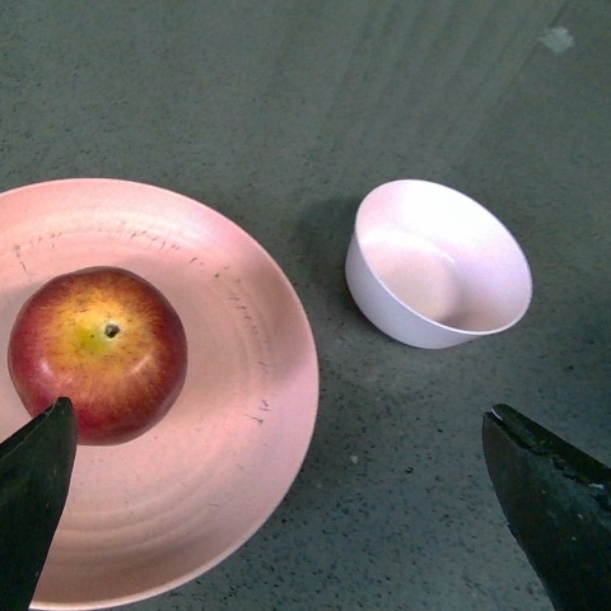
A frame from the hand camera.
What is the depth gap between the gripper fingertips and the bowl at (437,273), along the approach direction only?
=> 25 centimeters
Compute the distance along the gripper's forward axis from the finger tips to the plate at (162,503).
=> 8 centimeters
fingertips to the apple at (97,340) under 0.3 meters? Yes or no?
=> yes
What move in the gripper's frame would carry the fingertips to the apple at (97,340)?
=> left: 6 centimeters / down: 4 centimeters / forward: 9 centimeters
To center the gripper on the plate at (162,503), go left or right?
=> left
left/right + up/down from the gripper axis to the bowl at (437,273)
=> right: 14 centimeters / down: 9 centimeters
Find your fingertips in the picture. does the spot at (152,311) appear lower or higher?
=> higher
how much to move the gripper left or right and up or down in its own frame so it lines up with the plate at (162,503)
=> left: 4 centimeters / down: 13 centimeters
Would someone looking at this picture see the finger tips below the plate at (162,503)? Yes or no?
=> no
